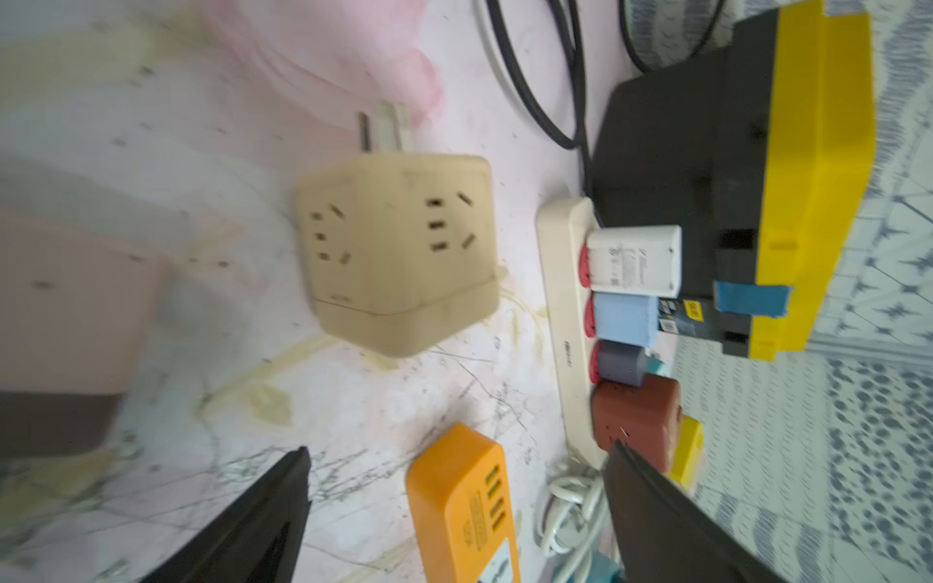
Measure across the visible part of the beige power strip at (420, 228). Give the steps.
Actual span: about 7.3 cm
Edge pixels: (301, 237), (493, 224)
Span in the image = sqrt((493 - 301)^2 + (237 - 224)^2) = 192 px
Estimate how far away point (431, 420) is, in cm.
19.2
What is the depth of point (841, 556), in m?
0.552
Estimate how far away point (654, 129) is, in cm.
30.2
